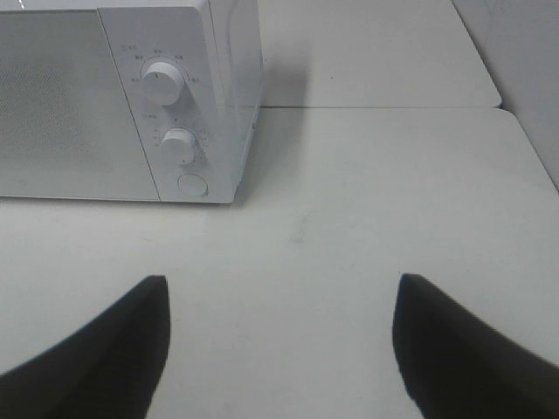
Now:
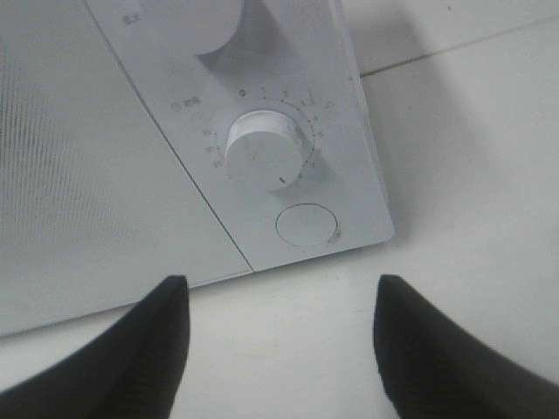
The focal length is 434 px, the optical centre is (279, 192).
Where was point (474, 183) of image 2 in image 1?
[285, 188]
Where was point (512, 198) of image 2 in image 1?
[296, 200]
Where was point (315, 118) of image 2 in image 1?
[205, 139]
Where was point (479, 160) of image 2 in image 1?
[293, 177]
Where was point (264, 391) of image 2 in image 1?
[149, 254]
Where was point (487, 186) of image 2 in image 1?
[290, 191]
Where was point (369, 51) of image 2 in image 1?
[276, 90]
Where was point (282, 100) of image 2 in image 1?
[192, 128]
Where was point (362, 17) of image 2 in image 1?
[284, 61]
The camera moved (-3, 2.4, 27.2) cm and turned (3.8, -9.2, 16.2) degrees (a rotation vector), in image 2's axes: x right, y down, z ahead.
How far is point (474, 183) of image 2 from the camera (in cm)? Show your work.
Same point in image 1: (285, 188)
Lens distortion: small
Without the rotation = (285, 188) rotated by (-3.8, 9.2, -16.2) degrees = (357, 205)
Disparity in x = 357 − 474 = -117 px
Pixels from centre = 357 − 279 = 78 px
Depth = (focal length × move right − pixels from centre × move ahead) ÷ disparity = (434 × (-3) − 78 × 27.2) ÷ (-117) = (-1302 − 2121.6) ÷ (-117) = -3423.6 ÷ (-117) = 29.3 cm
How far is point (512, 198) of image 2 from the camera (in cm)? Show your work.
Same point in image 1: (296, 200)
Lens distortion: small
Without the rotation = (296, 200) rotated by (-3.8, 9.2, -16.2) degrees = (372, 214)
Disparity in x = 372 − 512 = -140 px
Pixels from centre = 372 − 279 = 93 px
Depth = (focal length × move right − pixels from centre × move ahead) ÷ disparity = (434 × (-3) − 93 × 27.2) ÷ (-140) = (-1302 − 2529.6) ÷ (-140) = -3831.6 ÷ (-140) = 27.4 cm
